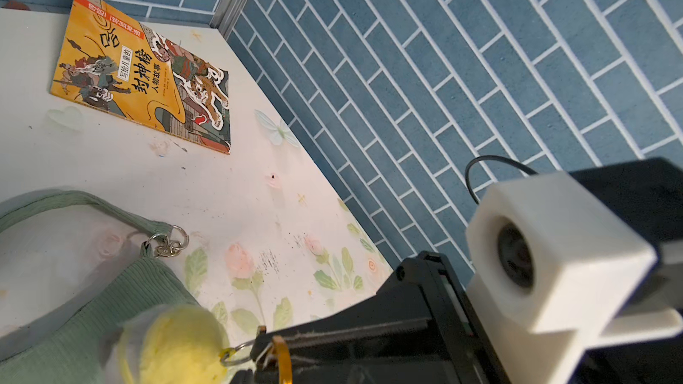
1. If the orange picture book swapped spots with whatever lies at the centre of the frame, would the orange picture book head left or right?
right
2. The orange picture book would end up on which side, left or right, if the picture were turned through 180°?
right
